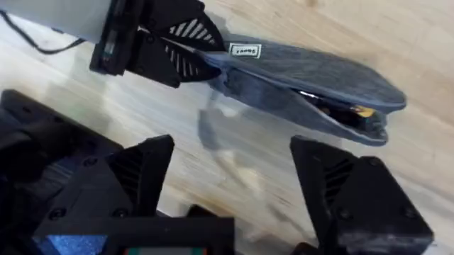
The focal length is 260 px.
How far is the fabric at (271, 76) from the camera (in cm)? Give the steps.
Actual size ≈ 19.8 cm
Edges: (202, 56), (390, 111)
Apparent size = √((390 - 202)² + (111 - 56)²) = 196 px
Distance = focal length × actual size / apparent size = 260 × 19.8 / 196 = 26.3 cm
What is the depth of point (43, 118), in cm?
38.5
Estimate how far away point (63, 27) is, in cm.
18.0
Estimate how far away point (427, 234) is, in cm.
9.7
